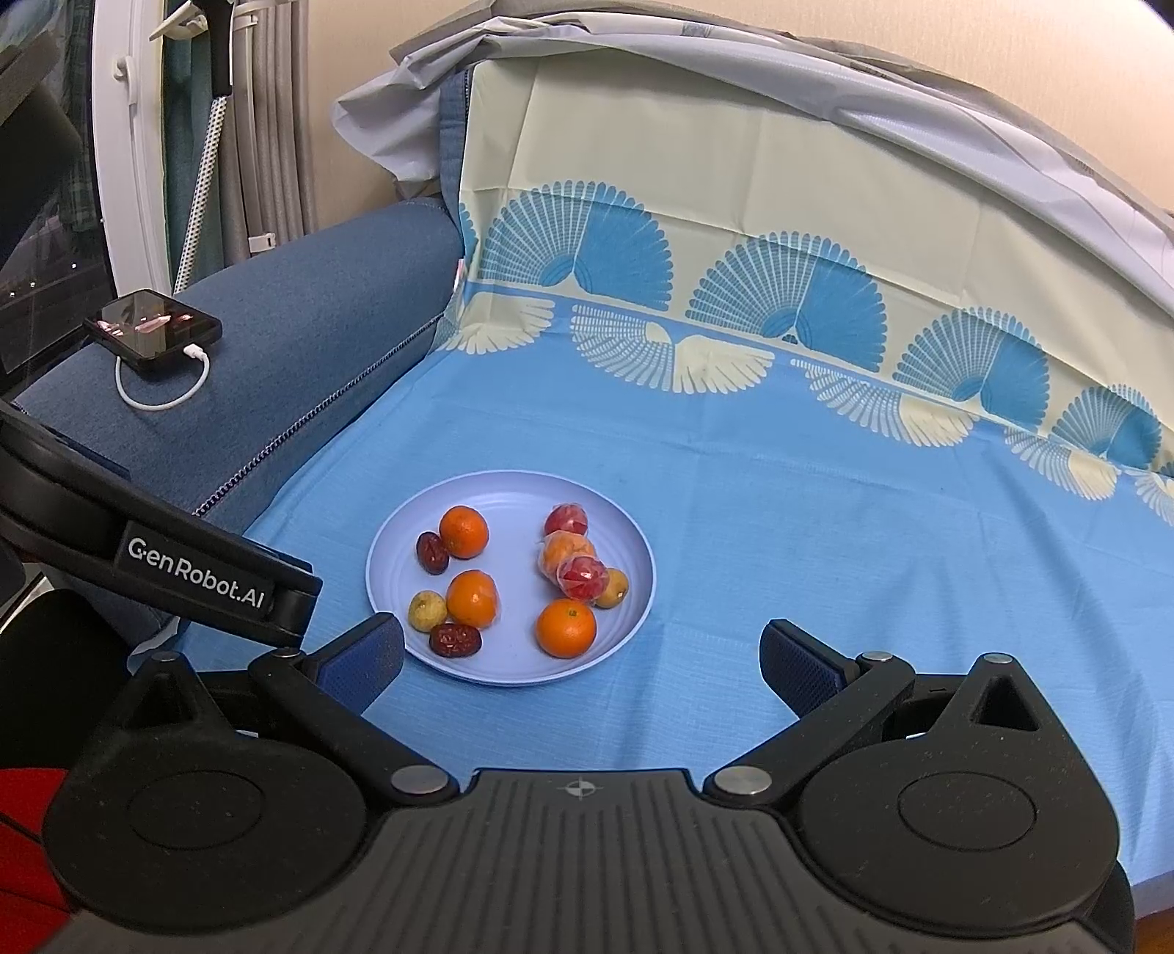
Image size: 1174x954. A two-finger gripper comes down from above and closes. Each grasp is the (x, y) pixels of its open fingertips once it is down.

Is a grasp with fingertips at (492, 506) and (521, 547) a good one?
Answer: No

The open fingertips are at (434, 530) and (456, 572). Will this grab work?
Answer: Yes

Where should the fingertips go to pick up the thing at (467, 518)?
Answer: [[437, 527], [483, 567]]

